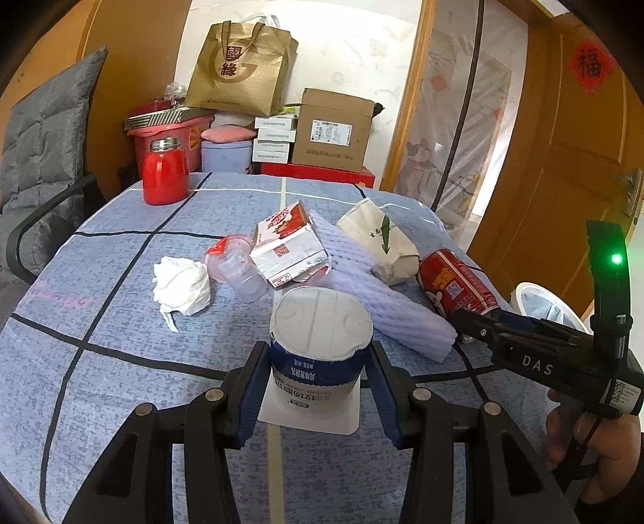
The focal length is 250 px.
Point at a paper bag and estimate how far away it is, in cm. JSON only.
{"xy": [394, 253], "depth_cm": 23.2}
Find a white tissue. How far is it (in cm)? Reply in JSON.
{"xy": [182, 290], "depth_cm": 15.1}
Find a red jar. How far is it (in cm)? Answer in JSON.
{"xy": [166, 177], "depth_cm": 29.4}
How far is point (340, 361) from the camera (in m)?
0.096
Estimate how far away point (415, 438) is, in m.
0.062
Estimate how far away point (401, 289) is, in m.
0.240
